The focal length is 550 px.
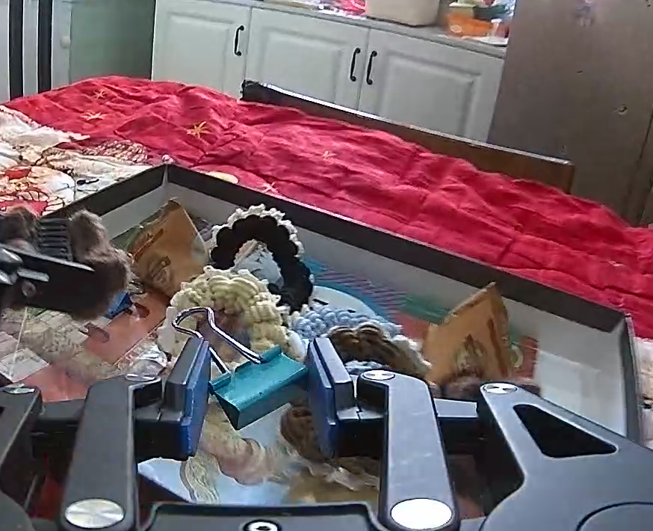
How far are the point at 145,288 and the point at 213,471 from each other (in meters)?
0.131

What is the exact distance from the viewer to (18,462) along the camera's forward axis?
0.220 feet

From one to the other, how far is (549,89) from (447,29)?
693 mm

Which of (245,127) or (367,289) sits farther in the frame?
(245,127)

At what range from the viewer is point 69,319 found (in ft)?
0.865

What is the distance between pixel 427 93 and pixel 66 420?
174.7cm

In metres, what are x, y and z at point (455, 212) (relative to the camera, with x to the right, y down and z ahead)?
(0.107, -0.042, 0.452)

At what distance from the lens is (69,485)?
0.198 ft

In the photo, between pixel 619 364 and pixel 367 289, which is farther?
pixel 367 289

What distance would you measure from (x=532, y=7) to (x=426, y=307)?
3.688ft

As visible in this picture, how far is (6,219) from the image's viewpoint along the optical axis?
0.198m

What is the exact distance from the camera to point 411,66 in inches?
66.18

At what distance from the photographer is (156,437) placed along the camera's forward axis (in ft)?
0.295

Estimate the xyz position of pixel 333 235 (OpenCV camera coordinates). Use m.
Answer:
(0.004, -0.018, 0.344)

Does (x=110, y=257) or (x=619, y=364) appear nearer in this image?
(x=110, y=257)

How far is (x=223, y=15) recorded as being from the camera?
1.854 m

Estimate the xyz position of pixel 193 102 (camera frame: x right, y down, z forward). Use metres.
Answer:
(-0.151, -0.186, 0.606)

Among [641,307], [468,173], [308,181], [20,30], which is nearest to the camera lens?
[641,307]

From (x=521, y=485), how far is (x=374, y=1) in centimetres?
189.9

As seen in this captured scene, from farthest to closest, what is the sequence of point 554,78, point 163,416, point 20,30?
point 20,30 > point 554,78 > point 163,416

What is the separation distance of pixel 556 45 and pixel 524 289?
1096mm

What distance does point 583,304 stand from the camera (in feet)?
0.984

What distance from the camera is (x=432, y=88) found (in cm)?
168.2
